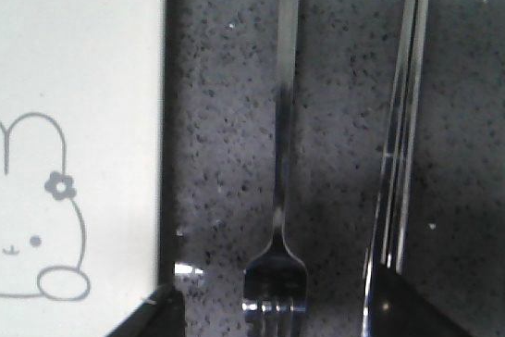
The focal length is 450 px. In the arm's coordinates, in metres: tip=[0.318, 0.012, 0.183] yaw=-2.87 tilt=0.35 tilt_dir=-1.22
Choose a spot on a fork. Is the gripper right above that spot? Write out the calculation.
Fork: pixel (274, 290)
Where the gripper would land: (287, 272)
Gap right in the image ≈ -0.006 m
Gap up in the image ≈ -0.007 m
Image right, in the arm's axes = (cos(yaw), sin(yaw)) = (cos(-2.87), sin(-2.87)) = (-0.963, -0.268)
Image up, in the arm's axes = (-sin(yaw), cos(yaw)) = (0.268, -0.963)
Move = gap right × image right + gap up × image up = -0.006 × (-0.963, -0.268) + (-0.007) × (0.268, -0.963) = (0.004, 0.008) m
Target = tip + move = (0.318, 0.012) + (0.004, 0.008) = (0.322, 0.020) m
Length of the move = √(0.004² + 0.008²) = 0.009 m
Lined up (within 0.02 m)? 0.009 < 0.02, so yes
